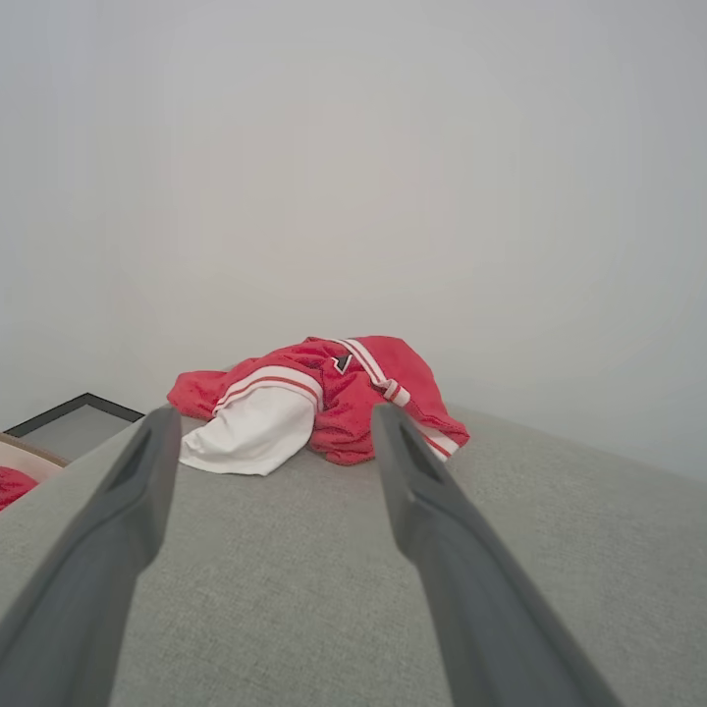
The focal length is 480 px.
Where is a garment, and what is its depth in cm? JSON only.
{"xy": [296, 396], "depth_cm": 36.9}
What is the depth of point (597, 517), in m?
0.319
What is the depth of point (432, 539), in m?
0.070
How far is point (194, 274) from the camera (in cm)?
86.5
